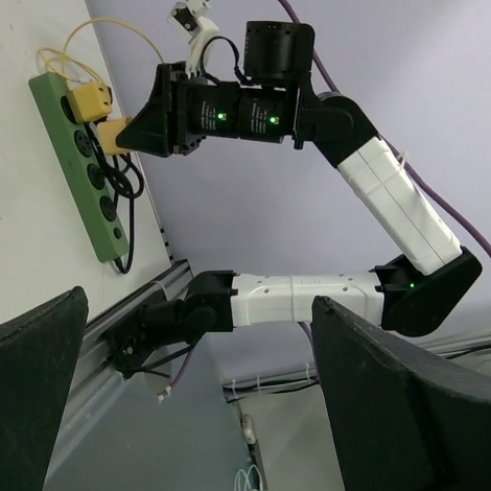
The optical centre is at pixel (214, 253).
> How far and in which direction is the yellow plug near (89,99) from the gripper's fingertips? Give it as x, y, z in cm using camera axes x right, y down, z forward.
(-15.1, -21.1, 36.1)
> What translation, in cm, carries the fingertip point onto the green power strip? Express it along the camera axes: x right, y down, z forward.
(-17.2, -15.2, 36.5)
